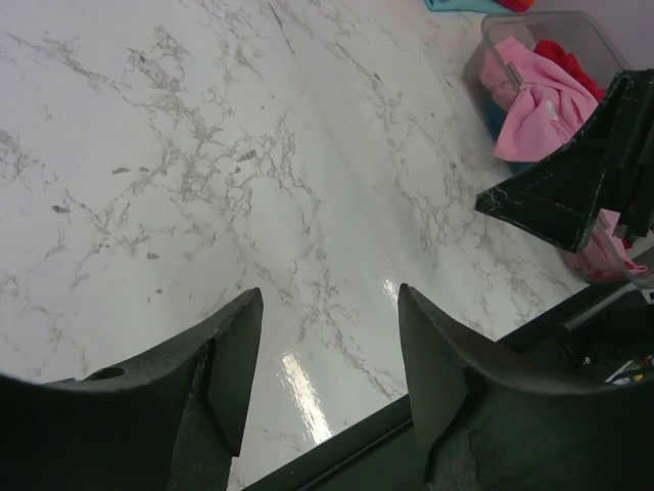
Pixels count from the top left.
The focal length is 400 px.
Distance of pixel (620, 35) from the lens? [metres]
0.691 metres
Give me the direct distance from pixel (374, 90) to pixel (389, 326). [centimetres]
32.0 centimetres
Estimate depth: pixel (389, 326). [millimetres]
431 millimetres
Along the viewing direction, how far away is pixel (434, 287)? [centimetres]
47.1 centimetres
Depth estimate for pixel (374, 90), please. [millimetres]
544 millimetres
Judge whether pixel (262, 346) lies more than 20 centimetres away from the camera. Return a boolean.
True
